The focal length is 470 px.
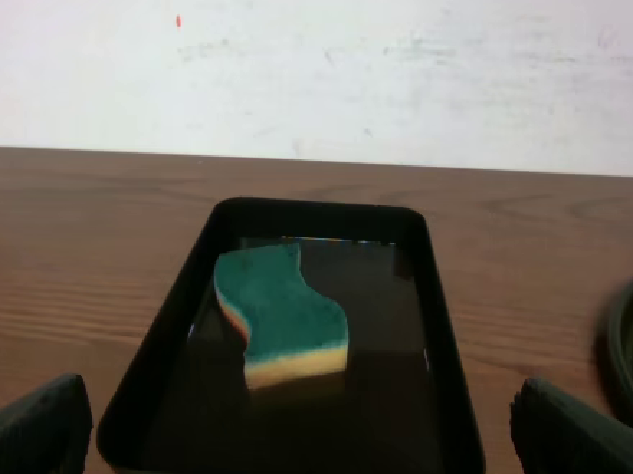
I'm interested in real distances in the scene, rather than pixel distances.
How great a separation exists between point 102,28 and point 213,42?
0.134 m

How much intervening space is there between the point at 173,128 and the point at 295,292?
1.205 feet

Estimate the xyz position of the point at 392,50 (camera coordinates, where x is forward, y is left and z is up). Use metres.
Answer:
(0.541, -0.087, 0.215)

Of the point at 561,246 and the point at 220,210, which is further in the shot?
the point at 561,246

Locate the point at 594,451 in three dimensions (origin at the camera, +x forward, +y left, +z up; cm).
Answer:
(7.4, -4.4, -3.4)

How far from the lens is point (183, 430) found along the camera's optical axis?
0.270 metres

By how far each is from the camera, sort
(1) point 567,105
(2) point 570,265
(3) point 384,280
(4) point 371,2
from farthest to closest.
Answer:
(1) point 567,105, (4) point 371,2, (2) point 570,265, (3) point 384,280

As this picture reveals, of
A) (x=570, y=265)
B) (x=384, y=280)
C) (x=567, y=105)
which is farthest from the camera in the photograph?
(x=567, y=105)

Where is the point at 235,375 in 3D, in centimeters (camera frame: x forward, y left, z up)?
(30.5, 5.4, -9.1)

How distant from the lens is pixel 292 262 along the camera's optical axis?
363mm

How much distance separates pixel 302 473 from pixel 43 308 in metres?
0.242

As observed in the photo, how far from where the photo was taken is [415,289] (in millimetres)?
389

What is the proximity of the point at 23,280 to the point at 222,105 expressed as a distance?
1.029 ft

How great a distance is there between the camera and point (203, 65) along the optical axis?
56.1 centimetres

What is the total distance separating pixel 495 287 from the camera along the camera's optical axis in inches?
15.78

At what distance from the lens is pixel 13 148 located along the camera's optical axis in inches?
24.68

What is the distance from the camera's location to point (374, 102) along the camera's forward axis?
57.4cm

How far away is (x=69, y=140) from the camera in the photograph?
2.037 ft

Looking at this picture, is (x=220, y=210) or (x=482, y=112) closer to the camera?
(x=220, y=210)

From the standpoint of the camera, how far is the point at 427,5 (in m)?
0.515

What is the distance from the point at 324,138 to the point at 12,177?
0.386 m

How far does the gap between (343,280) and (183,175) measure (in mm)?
275

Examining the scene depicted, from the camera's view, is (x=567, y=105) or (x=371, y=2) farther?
(x=567, y=105)
